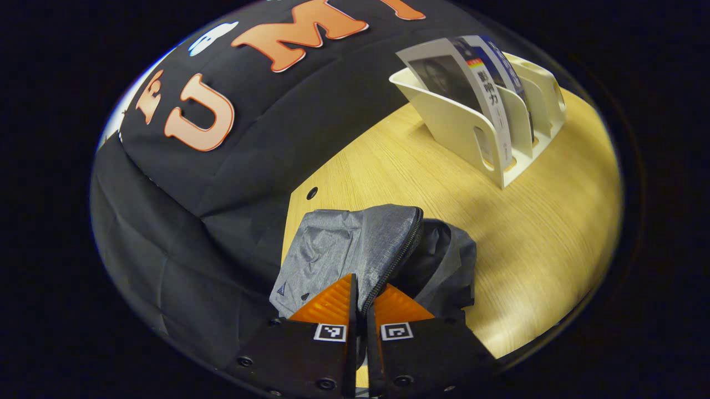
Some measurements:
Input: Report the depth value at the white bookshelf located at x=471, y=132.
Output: 18.6 centimeters
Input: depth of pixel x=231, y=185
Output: 64.5 centimeters
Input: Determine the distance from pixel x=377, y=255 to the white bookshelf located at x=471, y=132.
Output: 21.9 centimeters
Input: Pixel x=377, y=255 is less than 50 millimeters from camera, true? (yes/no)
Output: no
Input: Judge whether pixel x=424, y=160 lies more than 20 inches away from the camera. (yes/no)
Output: no
